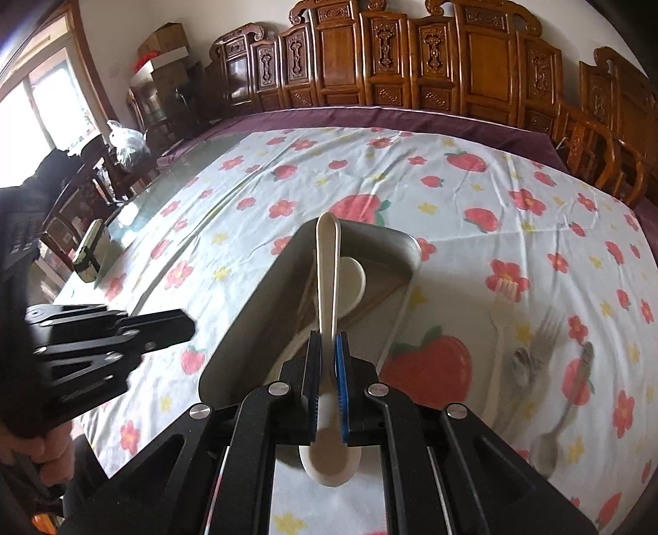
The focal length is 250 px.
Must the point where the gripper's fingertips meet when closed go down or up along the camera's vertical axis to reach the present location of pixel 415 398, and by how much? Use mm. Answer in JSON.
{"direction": "down", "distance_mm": 63}

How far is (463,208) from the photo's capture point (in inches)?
11.95

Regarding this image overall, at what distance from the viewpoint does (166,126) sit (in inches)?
47.14

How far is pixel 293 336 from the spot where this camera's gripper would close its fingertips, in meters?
0.116

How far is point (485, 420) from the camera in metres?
0.155

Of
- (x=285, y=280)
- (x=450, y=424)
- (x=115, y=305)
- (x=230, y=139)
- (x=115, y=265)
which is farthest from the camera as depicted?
(x=230, y=139)

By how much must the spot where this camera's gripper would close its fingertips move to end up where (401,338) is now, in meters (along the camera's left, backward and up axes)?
(-0.065, -0.089, -0.019)

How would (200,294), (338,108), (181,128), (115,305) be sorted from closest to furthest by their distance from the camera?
(200,294)
(115,305)
(338,108)
(181,128)

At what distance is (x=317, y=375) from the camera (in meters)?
0.089

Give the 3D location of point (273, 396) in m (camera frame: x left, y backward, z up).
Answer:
(0.018, -0.075, -0.038)

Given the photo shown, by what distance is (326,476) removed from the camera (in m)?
0.097

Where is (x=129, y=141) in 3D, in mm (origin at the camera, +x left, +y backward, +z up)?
(1366, -1149, 936)

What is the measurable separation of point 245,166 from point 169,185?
26.5cm

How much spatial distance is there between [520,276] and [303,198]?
1.042 ft

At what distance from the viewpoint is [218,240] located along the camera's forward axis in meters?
0.356

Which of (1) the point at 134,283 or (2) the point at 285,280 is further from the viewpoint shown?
(1) the point at 134,283

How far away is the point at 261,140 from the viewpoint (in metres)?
0.595

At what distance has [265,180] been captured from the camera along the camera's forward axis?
0.439 m

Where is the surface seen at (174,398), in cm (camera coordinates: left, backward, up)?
(16.6, -21.4, -13.0)

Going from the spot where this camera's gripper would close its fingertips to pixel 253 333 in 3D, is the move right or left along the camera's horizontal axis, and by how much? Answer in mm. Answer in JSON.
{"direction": "left", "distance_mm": 68}

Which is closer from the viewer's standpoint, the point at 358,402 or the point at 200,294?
the point at 358,402

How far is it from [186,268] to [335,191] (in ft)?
0.834

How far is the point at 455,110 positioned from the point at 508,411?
3.732 feet

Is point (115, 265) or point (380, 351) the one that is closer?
point (380, 351)

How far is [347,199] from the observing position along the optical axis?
1.158 feet

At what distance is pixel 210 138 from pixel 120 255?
3.385 feet

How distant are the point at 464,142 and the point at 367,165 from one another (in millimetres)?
239
